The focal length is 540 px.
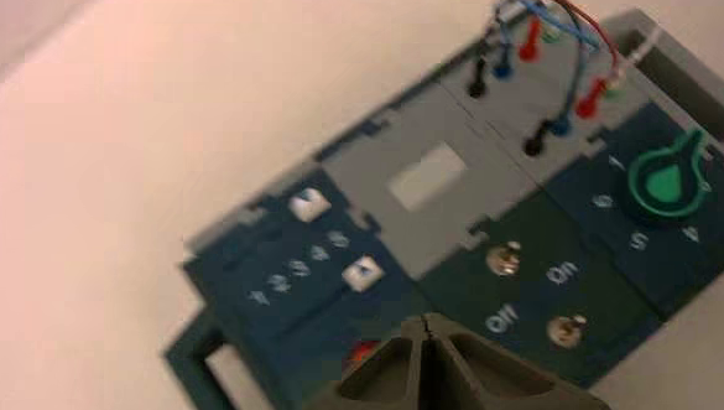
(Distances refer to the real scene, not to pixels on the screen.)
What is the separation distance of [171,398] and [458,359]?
35.1 cm

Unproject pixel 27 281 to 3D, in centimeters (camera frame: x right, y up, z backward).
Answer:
(-26.7, -6.2, -43.8)

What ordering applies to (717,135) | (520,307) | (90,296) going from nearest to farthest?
(520,307) → (717,135) → (90,296)

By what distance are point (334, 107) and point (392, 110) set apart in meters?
0.12

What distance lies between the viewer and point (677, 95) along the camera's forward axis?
0.36 m

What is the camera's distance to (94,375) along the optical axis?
0.40m

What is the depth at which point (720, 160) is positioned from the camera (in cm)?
32.5

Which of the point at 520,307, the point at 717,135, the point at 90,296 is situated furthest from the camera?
the point at 90,296

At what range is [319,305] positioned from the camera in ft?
1.05

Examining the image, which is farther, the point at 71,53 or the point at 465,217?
the point at 71,53

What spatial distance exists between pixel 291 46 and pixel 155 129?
0.14m

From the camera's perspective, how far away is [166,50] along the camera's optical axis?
0.51 meters

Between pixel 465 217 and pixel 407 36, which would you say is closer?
pixel 465 217

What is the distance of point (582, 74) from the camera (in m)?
0.36

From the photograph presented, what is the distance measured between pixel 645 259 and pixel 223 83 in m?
0.37

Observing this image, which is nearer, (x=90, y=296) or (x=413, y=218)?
(x=413, y=218)

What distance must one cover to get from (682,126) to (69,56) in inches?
20.28

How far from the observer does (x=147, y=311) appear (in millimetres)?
420

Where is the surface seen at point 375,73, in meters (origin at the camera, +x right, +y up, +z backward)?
(0.013, 0.114, -0.478)

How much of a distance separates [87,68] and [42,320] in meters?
0.23

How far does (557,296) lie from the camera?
0.31m

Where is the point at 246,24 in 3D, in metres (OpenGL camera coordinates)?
(-0.105, 0.165, -0.511)

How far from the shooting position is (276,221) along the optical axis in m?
0.34
